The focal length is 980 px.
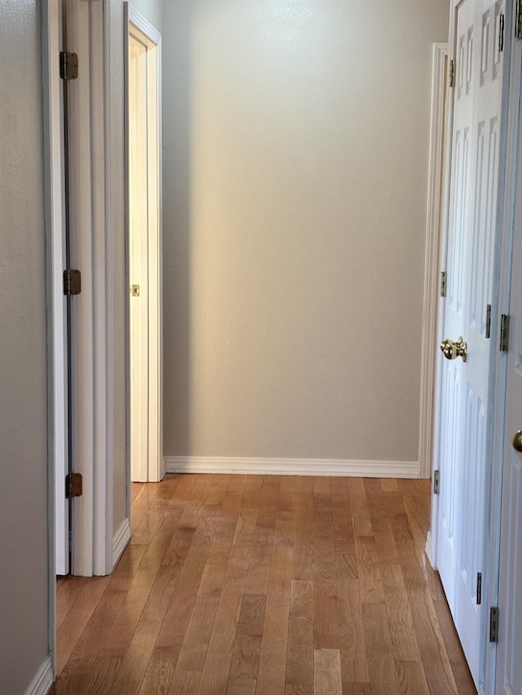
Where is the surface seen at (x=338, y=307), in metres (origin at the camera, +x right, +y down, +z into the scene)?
(0.39, -0.20, 5.02)

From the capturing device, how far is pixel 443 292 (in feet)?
12.2

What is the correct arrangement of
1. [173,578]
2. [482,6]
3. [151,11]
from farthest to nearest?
[151,11]
[173,578]
[482,6]

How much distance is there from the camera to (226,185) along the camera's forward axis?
4.97 metres

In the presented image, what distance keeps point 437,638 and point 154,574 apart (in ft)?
3.67

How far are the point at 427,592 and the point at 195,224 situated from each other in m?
2.29

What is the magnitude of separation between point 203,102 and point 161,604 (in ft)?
8.53

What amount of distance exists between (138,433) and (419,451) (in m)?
1.45

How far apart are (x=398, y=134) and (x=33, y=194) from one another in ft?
8.88

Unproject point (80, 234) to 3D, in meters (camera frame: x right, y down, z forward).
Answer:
(-0.66, -0.41, 3.56)

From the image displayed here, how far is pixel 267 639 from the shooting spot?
3.17 meters

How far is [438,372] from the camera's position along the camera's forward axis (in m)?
3.82

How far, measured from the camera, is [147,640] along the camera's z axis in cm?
315

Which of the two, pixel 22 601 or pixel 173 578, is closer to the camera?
pixel 22 601

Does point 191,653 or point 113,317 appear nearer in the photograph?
point 191,653

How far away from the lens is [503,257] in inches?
98.4

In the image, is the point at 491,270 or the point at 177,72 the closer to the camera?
the point at 491,270

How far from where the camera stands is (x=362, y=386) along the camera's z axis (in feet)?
16.6

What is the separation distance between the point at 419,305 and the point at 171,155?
1.47 metres

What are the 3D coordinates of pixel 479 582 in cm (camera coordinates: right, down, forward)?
(63, 67, 281)

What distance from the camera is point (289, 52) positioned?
4879 millimetres

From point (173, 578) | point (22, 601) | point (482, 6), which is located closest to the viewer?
point (22, 601)

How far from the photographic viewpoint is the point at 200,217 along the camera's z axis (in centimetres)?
500
